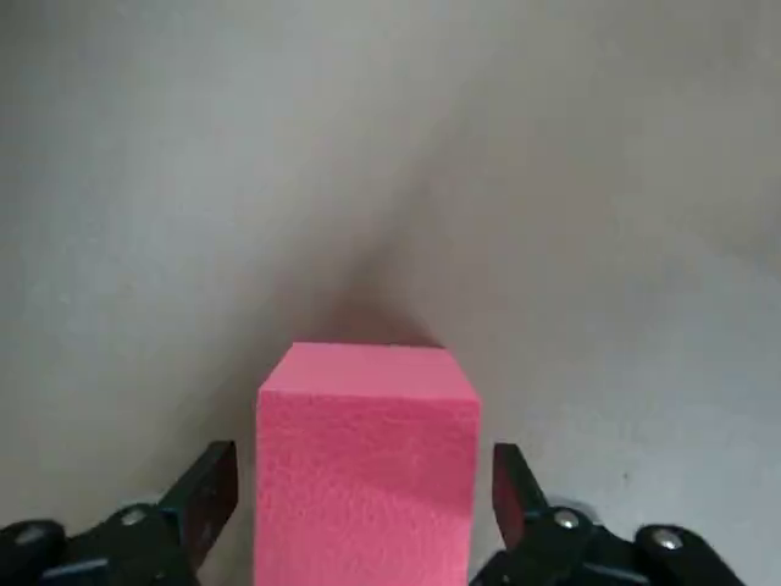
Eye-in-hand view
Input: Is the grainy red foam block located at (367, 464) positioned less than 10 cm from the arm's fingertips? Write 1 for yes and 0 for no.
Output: 1
